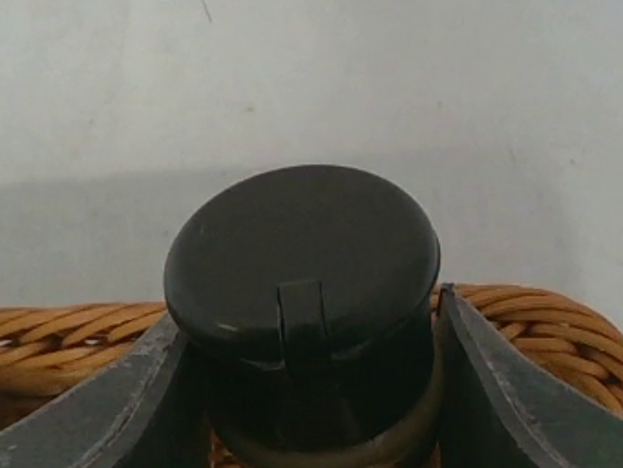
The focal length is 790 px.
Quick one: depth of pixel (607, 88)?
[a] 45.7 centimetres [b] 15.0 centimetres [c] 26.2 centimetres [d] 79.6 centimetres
c
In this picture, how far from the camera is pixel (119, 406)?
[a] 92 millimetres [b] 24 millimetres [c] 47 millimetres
a
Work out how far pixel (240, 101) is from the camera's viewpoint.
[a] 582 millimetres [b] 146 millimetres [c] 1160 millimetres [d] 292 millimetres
d
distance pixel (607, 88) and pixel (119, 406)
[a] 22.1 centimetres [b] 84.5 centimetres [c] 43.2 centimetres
a
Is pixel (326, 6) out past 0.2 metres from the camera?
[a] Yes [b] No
a
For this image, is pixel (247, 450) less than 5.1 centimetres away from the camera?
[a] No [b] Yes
a
